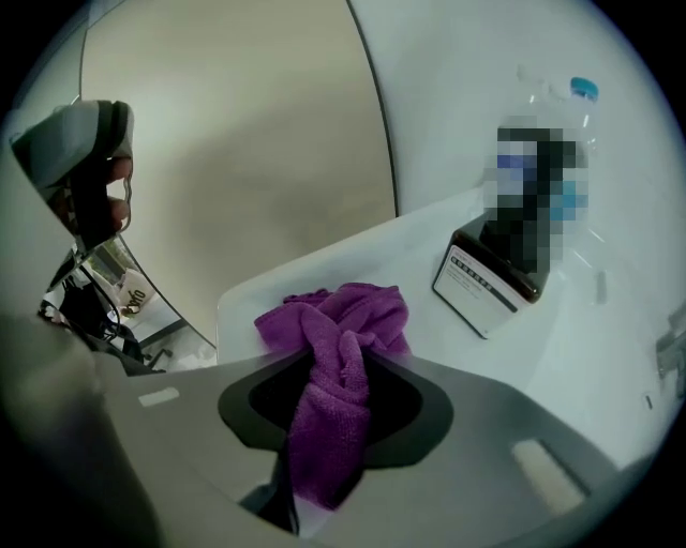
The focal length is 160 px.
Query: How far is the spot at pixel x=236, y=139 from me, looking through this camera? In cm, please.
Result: 30.9 cm
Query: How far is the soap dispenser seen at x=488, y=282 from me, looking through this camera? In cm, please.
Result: 8.4 cm
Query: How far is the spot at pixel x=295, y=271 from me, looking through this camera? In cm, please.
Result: 15.4 cm
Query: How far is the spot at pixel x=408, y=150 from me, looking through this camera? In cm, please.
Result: 39.4 cm
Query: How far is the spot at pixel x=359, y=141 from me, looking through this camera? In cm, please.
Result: 40.6 cm
